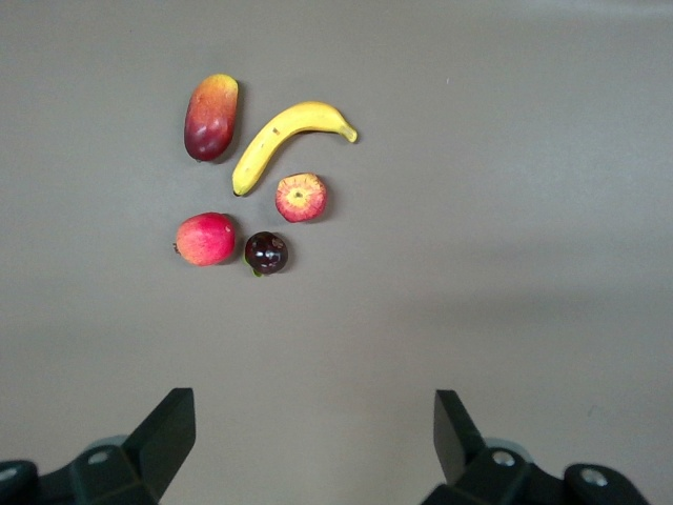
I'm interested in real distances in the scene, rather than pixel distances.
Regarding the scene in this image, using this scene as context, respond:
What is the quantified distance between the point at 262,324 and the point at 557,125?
514 mm

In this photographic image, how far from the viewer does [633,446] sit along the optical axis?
60.5 centimetres

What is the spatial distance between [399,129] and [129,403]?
1.956 ft

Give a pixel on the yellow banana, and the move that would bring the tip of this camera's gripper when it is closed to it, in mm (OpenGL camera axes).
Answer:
(283,135), offset (-67, 229, -394)

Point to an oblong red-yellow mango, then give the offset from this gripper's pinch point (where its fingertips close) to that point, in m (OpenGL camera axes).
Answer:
(211, 117), offset (-0.161, 0.249, -0.379)

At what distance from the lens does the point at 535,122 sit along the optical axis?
22.34 inches

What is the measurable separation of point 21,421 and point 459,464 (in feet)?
2.645

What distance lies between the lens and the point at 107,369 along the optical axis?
0.645 m

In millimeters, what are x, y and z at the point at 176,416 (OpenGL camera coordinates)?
(-54, -53, -135)

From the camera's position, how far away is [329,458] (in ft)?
2.088

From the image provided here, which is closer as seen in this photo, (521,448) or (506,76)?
(506,76)

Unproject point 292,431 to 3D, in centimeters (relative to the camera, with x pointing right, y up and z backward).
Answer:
(-7.4, -27.4, -63.6)

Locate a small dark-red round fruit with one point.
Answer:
(265, 254)

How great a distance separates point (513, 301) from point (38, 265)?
0.731m

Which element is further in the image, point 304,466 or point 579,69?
point 304,466

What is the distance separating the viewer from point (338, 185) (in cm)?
59.5

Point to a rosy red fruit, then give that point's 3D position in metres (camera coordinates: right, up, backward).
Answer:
(207, 238), at (-0.178, 0.025, -0.549)

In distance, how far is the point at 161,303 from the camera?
24.77 inches

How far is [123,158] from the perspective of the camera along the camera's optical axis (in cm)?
61.1

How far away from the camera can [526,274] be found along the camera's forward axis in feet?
1.930
